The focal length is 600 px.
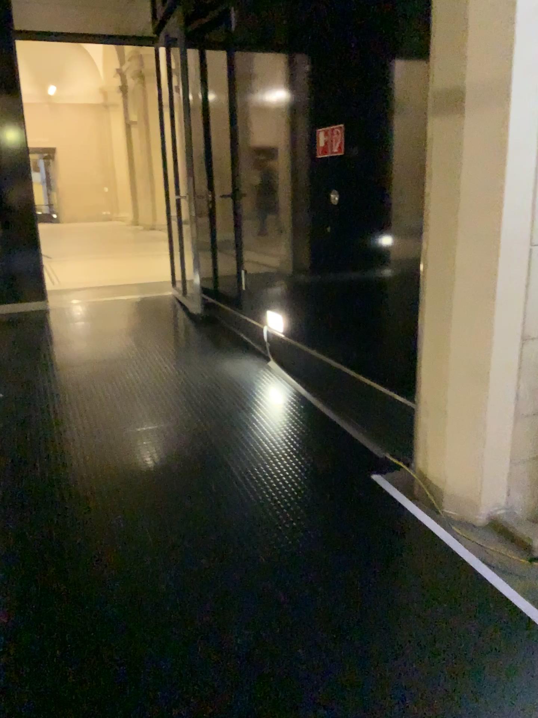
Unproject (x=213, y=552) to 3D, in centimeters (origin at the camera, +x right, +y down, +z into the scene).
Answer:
(-22, 79, 236)

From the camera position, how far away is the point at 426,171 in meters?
2.56

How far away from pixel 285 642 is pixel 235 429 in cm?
159

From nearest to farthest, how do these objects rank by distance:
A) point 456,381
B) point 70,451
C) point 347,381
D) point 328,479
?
point 456,381, point 328,479, point 70,451, point 347,381

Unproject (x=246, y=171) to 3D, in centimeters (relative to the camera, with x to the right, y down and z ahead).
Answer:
(-16, -139, 464)

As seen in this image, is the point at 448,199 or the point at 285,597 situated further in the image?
the point at 448,199

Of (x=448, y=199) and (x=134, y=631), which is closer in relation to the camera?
(x=134, y=631)

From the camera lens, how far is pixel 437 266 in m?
2.58

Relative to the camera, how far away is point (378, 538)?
2438 mm

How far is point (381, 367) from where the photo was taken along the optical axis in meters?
3.23

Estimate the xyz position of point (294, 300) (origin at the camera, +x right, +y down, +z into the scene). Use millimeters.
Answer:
(183, -354, 4160)

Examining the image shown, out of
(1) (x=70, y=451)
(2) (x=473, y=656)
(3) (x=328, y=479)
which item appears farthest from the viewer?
(1) (x=70, y=451)

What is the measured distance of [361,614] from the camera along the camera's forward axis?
6.69 feet

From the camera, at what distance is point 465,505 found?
2.74m

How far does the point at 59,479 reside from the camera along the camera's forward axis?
286 centimetres

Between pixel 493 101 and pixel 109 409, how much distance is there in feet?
8.60

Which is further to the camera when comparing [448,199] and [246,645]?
[448,199]

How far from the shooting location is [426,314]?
105 inches

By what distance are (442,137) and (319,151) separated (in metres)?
1.14

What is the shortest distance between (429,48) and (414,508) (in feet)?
6.33

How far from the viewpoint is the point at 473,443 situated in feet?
8.68

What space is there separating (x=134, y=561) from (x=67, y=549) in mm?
294

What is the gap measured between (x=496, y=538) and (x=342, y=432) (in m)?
1.03
